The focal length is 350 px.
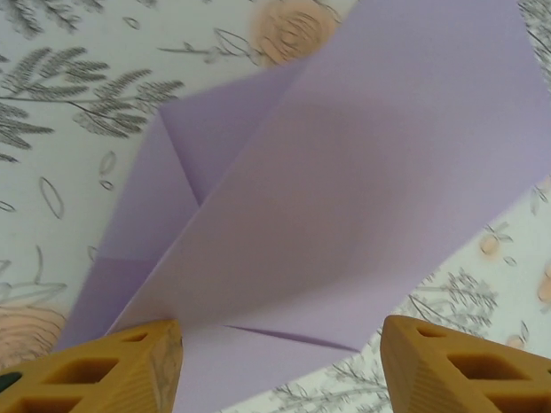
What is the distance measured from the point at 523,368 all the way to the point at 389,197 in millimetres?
67

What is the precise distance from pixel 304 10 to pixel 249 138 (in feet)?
0.155

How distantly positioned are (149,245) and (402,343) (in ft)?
0.269

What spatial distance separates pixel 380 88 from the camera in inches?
4.41

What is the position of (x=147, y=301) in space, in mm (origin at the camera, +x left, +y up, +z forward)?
(37, -27, 100)

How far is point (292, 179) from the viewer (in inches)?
4.38

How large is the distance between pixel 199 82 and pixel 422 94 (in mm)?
74

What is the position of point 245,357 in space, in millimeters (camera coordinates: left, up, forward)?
(11, -53, 122)

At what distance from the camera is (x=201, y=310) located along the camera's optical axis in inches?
4.23

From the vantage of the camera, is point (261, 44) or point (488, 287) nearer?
point (261, 44)

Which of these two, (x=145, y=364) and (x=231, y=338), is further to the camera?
(x=231, y=338)

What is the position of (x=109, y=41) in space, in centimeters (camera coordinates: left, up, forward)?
(5.1, 5.0, 10.5)

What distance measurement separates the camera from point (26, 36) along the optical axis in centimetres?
10.0

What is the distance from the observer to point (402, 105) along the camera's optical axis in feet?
0.375

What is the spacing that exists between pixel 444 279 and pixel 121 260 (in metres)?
0.126

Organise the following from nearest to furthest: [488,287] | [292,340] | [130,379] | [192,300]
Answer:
[130,379]
[192,300]
[292,340]
[488,287]

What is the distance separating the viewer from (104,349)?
0.243ft

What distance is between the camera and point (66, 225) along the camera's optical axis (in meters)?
0.110

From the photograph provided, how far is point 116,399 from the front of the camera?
0.060 meters

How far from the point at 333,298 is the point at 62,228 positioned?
94 mm

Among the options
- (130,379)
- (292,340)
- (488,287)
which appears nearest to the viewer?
(130,379)

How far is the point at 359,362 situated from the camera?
14.2 cm

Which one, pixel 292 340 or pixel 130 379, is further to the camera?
pixel 292 340
